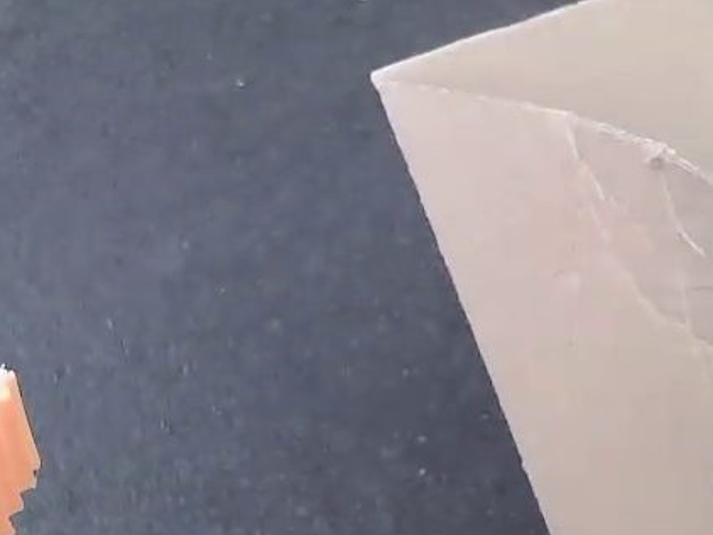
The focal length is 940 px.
Query: The spot at (x=147, y=416) is how far from the camera in inches? A rough figure will do.
Result: 11
Query: Find a dark mat and give the pixel.
Result: (x=114, y=161)
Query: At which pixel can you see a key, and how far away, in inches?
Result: not in view
Query: Report the depth value at the spot at (x=504, y=475). I need it in inches. A rough figure will do.
Result: 11
